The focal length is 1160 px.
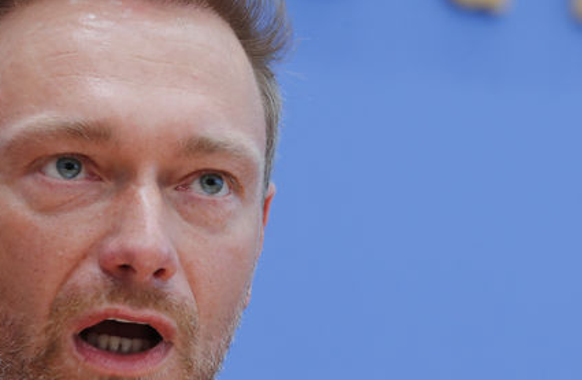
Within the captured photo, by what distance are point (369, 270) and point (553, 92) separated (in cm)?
55

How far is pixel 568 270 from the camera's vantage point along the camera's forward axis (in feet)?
7.75

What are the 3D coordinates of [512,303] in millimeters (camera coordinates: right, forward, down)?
(441, 2302, 227)

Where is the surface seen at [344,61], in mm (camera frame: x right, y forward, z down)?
(98, 2141, -237)

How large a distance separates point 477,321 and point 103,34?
4.61 feet

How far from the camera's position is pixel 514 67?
231 centimetres

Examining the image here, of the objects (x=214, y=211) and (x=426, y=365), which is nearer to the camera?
(x=214, y=211)

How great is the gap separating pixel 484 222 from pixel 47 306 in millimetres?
1433

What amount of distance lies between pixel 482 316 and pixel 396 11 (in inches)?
24.2

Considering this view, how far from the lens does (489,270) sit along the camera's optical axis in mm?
2281

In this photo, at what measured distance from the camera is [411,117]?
7.27ft

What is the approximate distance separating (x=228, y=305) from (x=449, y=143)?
1.27m

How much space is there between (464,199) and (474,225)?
56mm

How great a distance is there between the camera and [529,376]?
90.8 inches

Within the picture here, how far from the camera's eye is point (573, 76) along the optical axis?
2.36m

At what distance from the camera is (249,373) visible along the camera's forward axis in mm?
2065

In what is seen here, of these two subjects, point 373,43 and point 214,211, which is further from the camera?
point 373,43

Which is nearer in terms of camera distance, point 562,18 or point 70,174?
point 70,174

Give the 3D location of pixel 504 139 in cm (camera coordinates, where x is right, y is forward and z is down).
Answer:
(43, 230, -10)

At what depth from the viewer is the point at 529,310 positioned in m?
2.32

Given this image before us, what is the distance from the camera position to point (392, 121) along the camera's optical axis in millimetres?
2195
